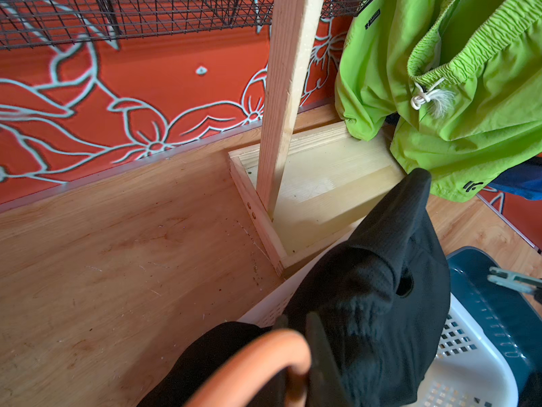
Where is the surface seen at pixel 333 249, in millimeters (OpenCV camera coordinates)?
(51, 34, 178)

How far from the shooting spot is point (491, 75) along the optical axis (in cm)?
30.5

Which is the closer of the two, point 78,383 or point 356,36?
point 78,383

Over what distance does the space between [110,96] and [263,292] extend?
14.93 inches

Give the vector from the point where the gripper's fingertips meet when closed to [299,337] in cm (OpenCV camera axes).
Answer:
(-0.2, -0.9, -2.6)

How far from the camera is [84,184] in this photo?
441 mm

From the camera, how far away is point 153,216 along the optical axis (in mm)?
422

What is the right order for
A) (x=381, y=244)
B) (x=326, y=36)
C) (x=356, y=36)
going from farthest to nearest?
(x=326, y=36), (x=356, y=36), (x=381, y=244)

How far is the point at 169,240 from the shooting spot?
0.405 m

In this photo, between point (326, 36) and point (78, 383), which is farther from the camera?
point (326, 36)

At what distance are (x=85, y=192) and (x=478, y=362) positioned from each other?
0.649 meters

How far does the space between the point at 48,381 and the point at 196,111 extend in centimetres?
43.0

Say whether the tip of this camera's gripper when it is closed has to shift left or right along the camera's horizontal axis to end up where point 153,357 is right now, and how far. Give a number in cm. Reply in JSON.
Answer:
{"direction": "left", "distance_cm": 16.4}

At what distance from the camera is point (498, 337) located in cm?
37.8

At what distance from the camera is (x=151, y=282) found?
37.0cm

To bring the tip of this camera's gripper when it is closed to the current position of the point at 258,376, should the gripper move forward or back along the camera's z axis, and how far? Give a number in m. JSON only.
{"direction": "back", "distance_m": 0.037}

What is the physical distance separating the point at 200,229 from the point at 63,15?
30.3 centimetres

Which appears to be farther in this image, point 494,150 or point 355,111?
point 355,111

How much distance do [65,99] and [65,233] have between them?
188mm

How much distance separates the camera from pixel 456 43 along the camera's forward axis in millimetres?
342

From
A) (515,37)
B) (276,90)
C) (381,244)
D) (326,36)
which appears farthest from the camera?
(326,36)

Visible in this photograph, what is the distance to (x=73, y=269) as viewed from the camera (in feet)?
1.212

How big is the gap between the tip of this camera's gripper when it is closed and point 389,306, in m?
0.075

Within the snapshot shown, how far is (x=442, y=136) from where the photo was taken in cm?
38.5

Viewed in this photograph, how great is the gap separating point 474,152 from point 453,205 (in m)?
0.178

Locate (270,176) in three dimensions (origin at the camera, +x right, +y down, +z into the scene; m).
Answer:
(0.001, -0.036, 0.327)

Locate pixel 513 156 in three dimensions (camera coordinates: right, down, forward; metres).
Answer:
(0.403, -0.072, 0.334)
